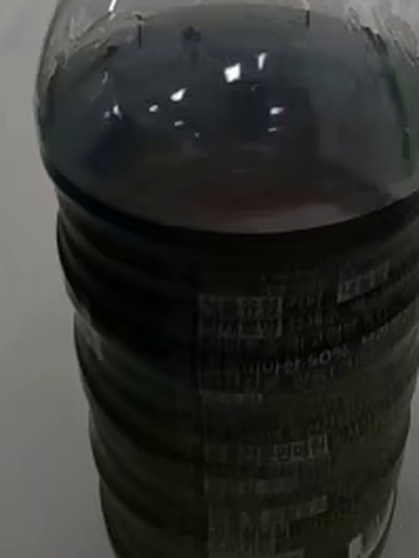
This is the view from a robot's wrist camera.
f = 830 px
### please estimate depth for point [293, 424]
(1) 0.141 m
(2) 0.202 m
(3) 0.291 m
1

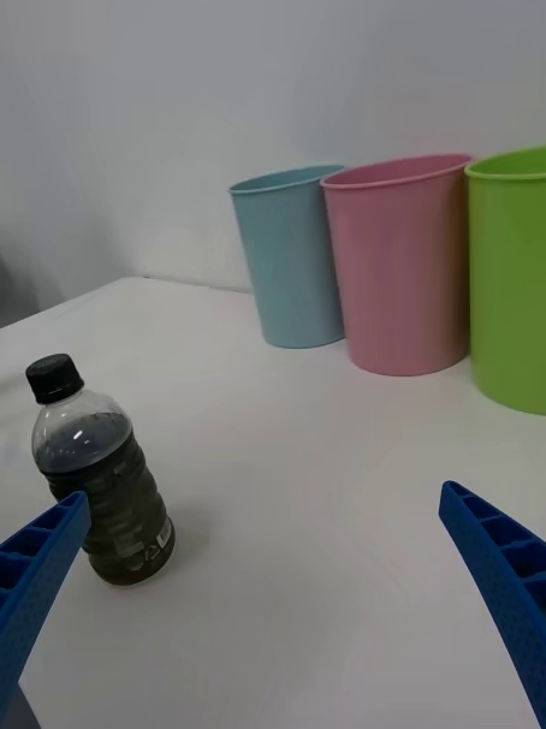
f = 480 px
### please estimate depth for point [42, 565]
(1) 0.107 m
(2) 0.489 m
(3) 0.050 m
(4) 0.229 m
1

